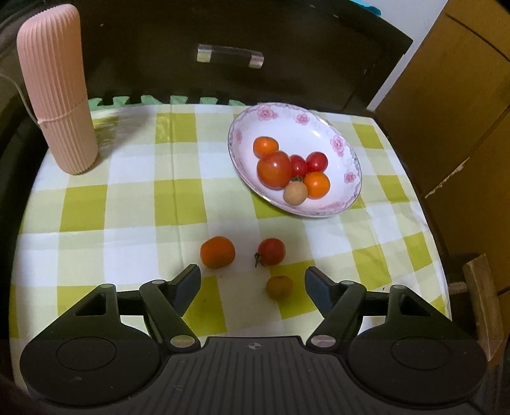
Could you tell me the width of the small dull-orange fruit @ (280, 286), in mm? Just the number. 27
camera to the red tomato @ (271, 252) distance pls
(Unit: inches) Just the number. 9.2
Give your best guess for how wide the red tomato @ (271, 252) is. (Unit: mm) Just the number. 29
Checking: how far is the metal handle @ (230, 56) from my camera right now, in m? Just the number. 0.264
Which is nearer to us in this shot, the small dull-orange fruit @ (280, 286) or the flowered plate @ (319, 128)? small dull-orange fruit
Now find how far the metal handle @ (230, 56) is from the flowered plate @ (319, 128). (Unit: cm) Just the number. 16.6
